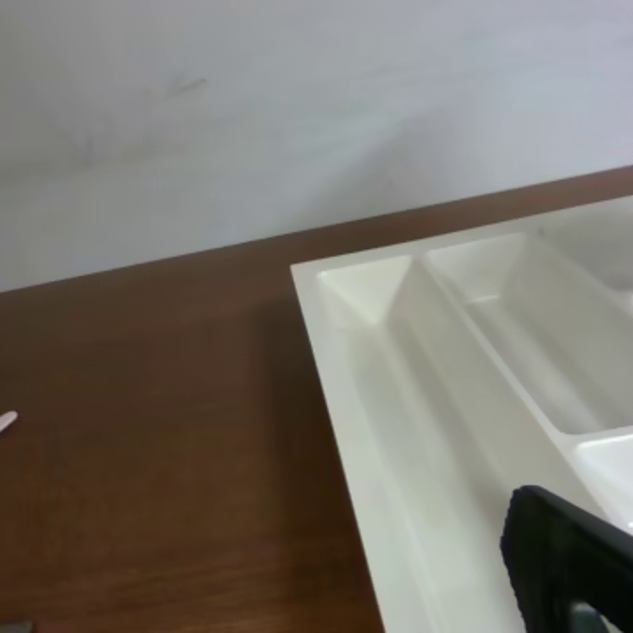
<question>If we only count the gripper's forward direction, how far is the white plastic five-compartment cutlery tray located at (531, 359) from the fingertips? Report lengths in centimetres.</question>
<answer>Approximately 24.5 cm.</answer>
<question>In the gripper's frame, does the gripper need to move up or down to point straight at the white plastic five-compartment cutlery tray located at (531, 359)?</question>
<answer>Go down.</answer>
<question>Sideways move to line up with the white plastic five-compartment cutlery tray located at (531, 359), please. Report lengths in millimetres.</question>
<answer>It comes to 187 mm right.</answer>
